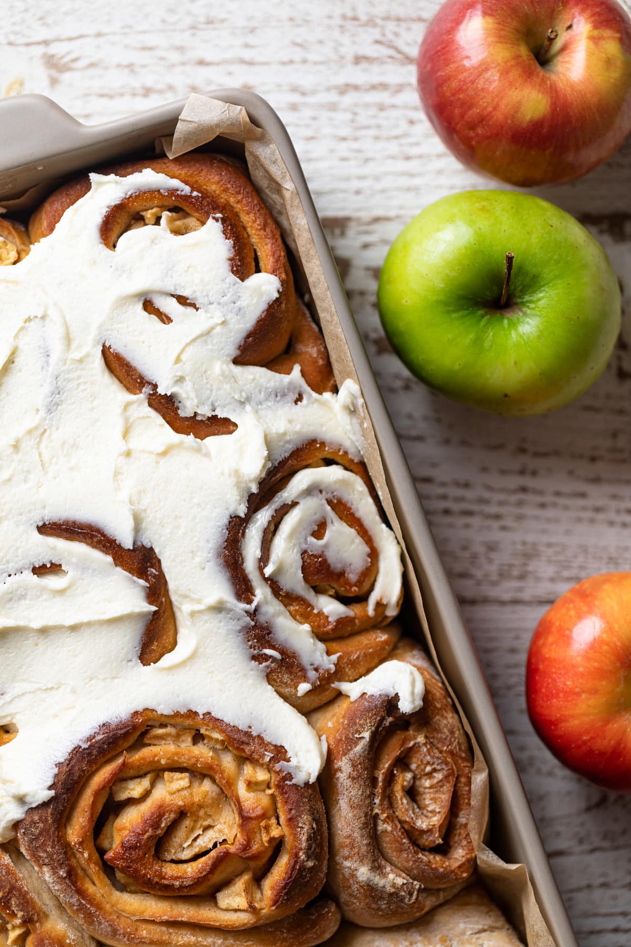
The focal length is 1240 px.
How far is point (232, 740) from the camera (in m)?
0.364
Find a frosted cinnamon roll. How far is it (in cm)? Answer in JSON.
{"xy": [248, 257], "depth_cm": 38.9}
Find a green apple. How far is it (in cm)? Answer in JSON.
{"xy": [490, 325], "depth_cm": 40.5}
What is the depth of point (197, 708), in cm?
36.4
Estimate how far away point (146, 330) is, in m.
0.376
